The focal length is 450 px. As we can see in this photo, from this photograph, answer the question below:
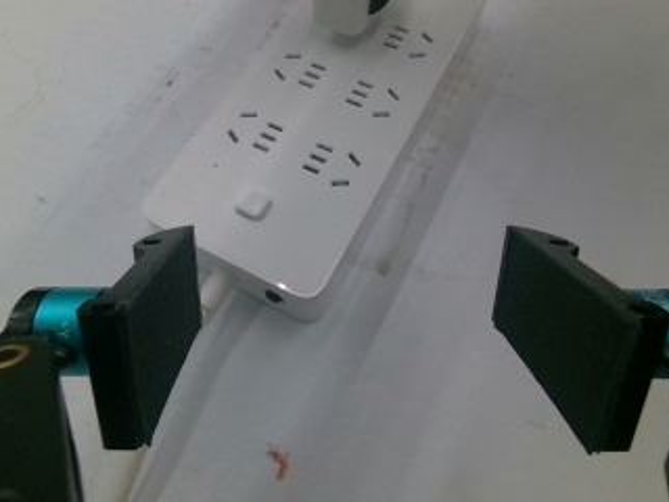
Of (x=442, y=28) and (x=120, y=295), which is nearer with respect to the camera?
(x=120, y=295)

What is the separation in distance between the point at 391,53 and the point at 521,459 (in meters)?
0.188

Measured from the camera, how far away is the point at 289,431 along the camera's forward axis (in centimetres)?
17.2

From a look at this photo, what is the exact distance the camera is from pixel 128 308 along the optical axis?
0.071m

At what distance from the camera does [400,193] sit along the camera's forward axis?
0.733 ft

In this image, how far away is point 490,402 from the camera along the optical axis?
0.592 feet

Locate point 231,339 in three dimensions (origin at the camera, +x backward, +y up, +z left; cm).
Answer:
(-18.7, -3.7, 4.4)

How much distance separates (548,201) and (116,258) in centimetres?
20.7

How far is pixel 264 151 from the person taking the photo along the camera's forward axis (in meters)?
0.196

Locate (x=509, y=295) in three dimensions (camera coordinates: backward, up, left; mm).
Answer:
(-112, -11, -42)

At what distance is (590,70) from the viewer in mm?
267

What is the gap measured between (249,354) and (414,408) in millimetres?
69

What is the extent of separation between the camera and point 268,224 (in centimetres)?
17.9

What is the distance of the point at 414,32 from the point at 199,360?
0.191m

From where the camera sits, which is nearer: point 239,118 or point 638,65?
point 239,118

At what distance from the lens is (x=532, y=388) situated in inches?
7.25

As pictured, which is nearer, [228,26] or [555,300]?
[555,300]

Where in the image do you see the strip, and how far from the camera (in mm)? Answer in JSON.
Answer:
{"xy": [304, 157], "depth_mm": 195}
